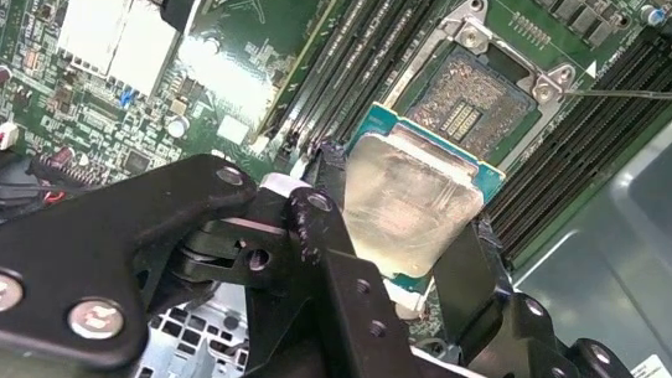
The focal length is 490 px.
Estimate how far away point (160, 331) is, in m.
0.308
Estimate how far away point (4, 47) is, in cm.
23.0
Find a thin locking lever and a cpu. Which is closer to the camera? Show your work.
Thin locking lever: pixel (641, 92), depth ≈ 23.9 cm
Cpu: pixel (408, 205), depth ≈ 14.7 cm
Depths: 14.7 < 23.9
Answer: cpu
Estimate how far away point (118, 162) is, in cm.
26.4
